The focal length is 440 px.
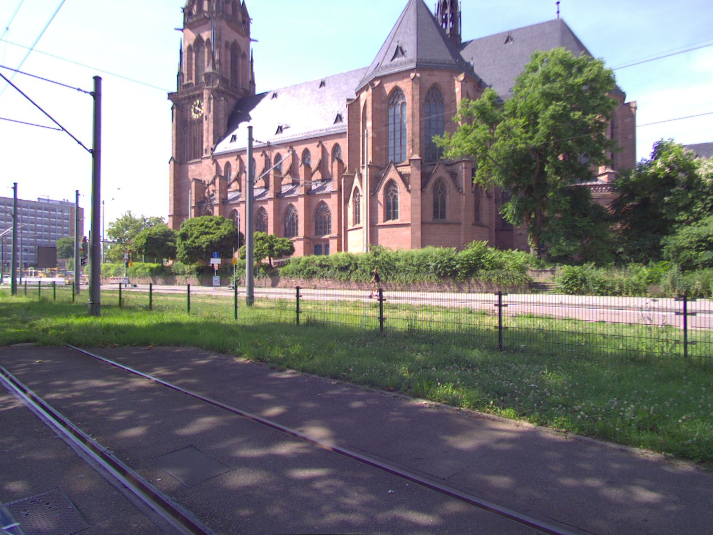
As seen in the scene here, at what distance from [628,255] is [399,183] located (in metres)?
19.2

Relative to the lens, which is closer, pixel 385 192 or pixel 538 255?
pixel 538 255

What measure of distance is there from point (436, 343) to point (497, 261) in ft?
78.5

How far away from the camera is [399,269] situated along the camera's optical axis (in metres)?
34.9

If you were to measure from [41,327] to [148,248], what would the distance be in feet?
154

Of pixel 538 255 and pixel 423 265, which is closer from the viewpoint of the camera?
pixel 423 265

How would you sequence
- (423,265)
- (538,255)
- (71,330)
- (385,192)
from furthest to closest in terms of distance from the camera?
(385,192)
(538,255)
(423,265)
(71,330)

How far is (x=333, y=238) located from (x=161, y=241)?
22203 millimetres

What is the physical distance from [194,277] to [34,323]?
135 ft

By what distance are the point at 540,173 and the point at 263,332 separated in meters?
29.3

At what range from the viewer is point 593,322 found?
14021 millimetres

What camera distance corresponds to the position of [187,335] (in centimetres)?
986

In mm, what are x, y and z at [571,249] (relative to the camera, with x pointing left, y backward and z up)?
(-14719, -31613, 1199)

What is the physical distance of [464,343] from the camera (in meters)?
8.61

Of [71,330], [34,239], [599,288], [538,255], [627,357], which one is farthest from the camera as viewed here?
[34,239]

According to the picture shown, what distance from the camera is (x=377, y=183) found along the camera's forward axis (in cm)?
4372

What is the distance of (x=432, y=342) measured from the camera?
28.6 ft

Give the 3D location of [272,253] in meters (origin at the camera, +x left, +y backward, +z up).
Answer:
(8.36, -43.62, 1.36)

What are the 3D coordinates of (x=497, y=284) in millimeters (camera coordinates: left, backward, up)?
(-9386, -30510, -1128)

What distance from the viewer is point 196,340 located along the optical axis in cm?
887

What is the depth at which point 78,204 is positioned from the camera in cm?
3037

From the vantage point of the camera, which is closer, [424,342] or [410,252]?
[424,342]

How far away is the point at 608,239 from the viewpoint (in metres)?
33.1
